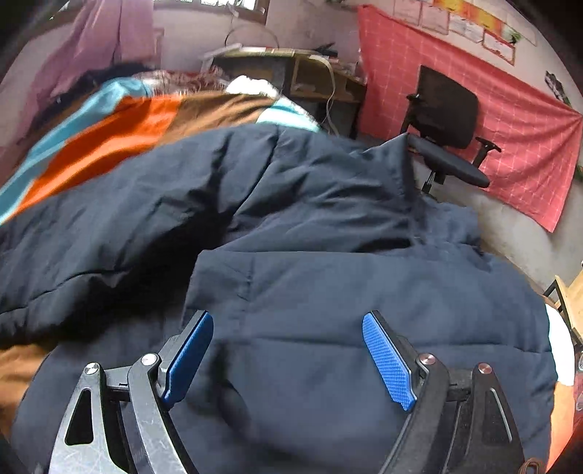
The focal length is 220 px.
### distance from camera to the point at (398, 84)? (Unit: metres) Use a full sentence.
The point at (398, 84) is at a depth of 1.017 metres.

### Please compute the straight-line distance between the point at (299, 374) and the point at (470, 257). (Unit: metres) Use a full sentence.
Going straight from the point at (299, 374) to the point at (470, 257) covers 0.280 metres.

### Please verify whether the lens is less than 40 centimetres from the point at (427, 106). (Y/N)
N.

